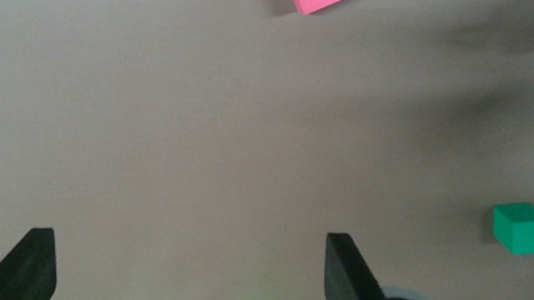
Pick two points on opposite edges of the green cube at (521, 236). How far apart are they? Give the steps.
Actual size ≈ 7.5 cm
Edge pixels: (521, 202), (521, 255)
Size in pixels = 255 - 202 = 53 px
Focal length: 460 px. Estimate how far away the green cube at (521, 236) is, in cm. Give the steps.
Depth = focal length * actual size / size in pixels = 460 * 7.5 / 53 = 65.1 cm
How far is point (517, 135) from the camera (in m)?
0.64
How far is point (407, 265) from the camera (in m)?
0.69
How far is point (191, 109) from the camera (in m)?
0.65
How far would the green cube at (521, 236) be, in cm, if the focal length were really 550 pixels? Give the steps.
Depth = focal length * actual size / size in pixels = 550 * 7.5 / 53 = 77.8 cm
